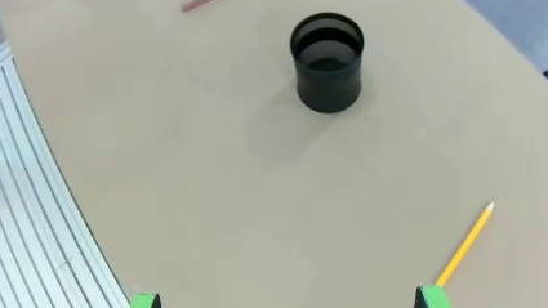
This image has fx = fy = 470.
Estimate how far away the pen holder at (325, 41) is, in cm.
57.0
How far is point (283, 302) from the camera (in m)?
0.513
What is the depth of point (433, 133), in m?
0.558
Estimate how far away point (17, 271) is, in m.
0.701
